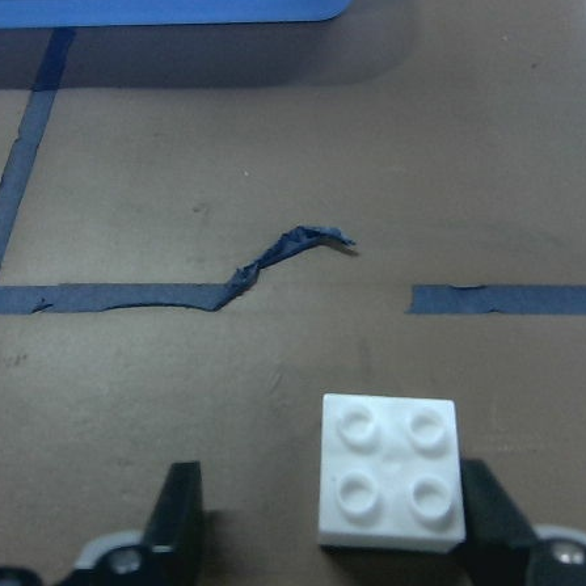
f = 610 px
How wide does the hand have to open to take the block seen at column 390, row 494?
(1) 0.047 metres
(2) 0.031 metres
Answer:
2
